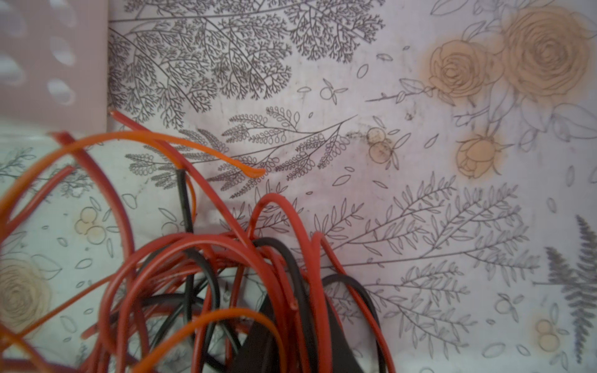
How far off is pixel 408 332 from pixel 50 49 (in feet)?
0.59

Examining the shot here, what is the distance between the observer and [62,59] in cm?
8.0

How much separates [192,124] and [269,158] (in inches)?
1.60

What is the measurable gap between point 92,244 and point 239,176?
0.08 metres

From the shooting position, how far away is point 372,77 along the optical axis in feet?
0.33

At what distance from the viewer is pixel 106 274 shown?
0.10 m

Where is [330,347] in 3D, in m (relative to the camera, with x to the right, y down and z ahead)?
(0.011, 0.046, 0.062)

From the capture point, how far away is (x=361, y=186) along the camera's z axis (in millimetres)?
99

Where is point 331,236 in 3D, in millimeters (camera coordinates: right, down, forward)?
(17, 24, 98)

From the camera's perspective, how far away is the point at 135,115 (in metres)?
0.10

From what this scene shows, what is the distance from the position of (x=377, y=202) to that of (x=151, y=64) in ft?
0.42

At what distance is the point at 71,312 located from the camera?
3.96 inches

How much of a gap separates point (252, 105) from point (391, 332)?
0.12 meters

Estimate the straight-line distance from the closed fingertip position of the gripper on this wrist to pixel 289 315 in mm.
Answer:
19

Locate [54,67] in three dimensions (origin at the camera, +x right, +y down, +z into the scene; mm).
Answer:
(-89, -39, 77)

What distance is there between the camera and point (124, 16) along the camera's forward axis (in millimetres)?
104

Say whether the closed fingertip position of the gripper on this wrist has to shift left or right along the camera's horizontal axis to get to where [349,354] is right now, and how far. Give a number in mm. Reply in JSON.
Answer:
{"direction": "right", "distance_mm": 17}

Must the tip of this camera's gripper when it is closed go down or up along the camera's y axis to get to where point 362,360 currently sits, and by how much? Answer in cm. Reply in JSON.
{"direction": "down", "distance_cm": 2.6}

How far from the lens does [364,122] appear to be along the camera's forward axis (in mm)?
100

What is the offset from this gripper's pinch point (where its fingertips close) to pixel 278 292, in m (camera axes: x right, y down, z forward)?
(-0.005, -0.013, -0.018)

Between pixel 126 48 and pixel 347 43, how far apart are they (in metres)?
0.11

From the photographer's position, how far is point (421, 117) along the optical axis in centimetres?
9.9
